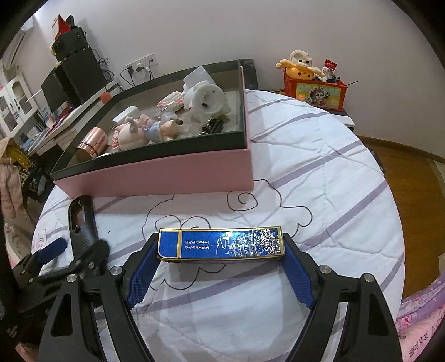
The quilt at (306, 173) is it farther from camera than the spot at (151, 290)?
Yes.
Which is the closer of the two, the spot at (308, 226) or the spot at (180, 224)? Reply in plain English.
The spot at (308, 226) sits closer.
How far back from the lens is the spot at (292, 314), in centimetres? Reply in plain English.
Its depth is about 8.3cm.
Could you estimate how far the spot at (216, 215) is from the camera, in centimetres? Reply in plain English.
Depth: 14.0cm.
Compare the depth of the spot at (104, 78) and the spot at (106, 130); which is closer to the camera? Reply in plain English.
The spot at (106, 130) is the nearer one.
